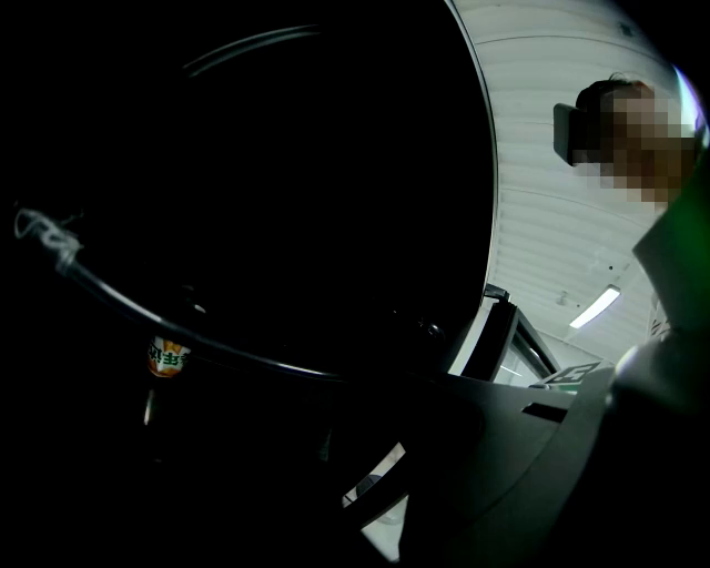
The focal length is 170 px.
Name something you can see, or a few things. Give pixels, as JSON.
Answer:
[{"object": "small orange can", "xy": [166, 358]}]

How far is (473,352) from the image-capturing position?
20.6 centimetres

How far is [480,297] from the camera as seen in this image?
19.3 centimetres

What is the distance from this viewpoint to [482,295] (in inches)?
7.58

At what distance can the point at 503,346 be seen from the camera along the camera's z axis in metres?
0.180
